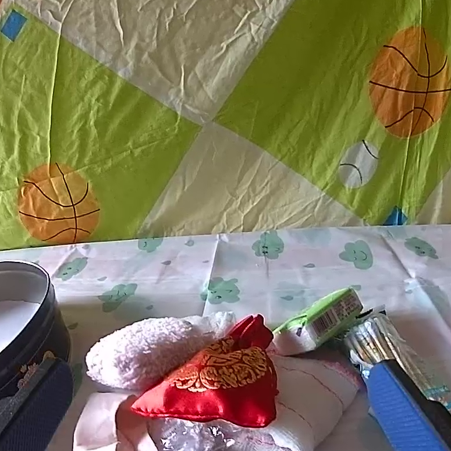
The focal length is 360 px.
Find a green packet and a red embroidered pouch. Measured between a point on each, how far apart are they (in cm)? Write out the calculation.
Green packet: at (326, 320), depth ≈ 26.8 cm
Red embroidered pouch: at (216, 390), depth ≈ 18.4 cm
Difference in the image plane ≈ 8.8 cm
Depth difference = 26.8 - 18.4 = 8.4 cm
Total distance = √(difference in the image plane² + depth difference²) = √(8.8² + 8.4²) = 12.2 cm
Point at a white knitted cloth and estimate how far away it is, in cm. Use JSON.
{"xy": [309, 416], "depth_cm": 20.3}
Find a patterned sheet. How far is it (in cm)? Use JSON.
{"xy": [216, 61], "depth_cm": 40.8}
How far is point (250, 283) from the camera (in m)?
0.41
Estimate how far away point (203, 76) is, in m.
0.42
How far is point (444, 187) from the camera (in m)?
0.47
